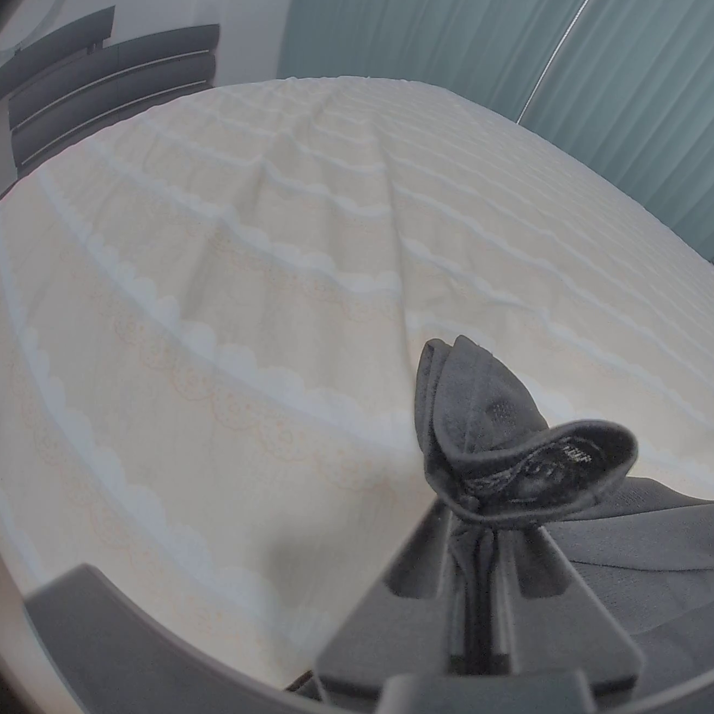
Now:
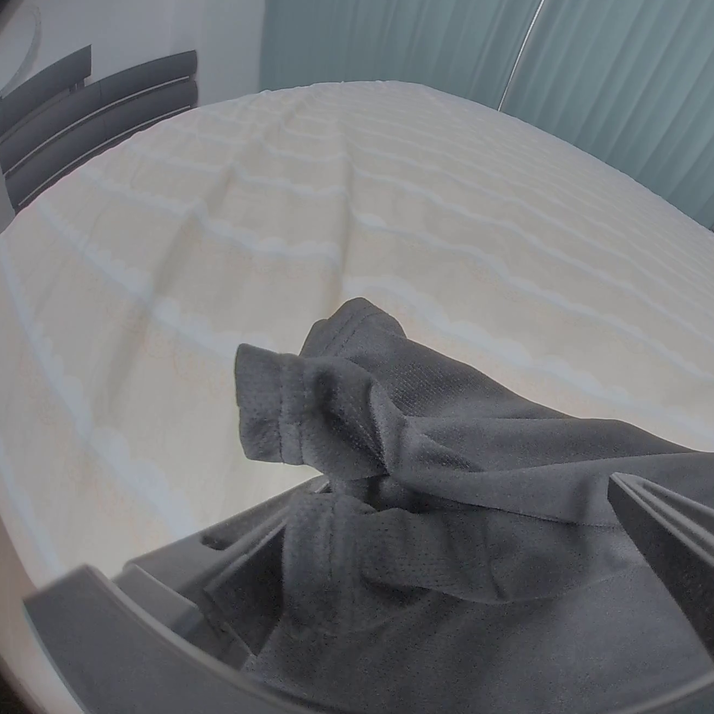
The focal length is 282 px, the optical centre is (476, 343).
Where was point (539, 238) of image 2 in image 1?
[572, 278]
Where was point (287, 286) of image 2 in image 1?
[338, 322]
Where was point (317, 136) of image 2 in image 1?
[352, 138]
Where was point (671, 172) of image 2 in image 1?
[679, 202]
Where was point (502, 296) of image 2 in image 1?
[546, 343]
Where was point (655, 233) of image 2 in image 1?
[667, 270]
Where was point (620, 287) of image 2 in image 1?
[642, 333]
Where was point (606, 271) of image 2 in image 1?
[630, 315]
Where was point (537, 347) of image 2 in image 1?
[578, 399]
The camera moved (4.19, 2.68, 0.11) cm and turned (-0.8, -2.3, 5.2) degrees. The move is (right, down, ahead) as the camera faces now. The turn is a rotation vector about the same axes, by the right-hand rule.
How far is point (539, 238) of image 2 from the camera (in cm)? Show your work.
Same point in image 1: (572, 278)
Lens distortion: small
Corrected for the turn = (572, 278) rotated by (0.8, 2.3, -5.2) degrees = (579, 264)
Shift in x = 579 - 539 = 40 px
Pixels from centre = 579 - 476 = 103 px
Depth = (focal length * move right - pixels from centre * move ahead) / shift = (282 * 4.19 - 103 * 0.11) / 40 = (1181.58 - 11.33) / 40 = 1170.25 / 40 = 29.3 cm
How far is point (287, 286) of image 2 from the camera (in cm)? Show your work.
Same point in image 1: (338, 322)
Lens distortion: too large to triangulate
Depth ~ 14.6 cm
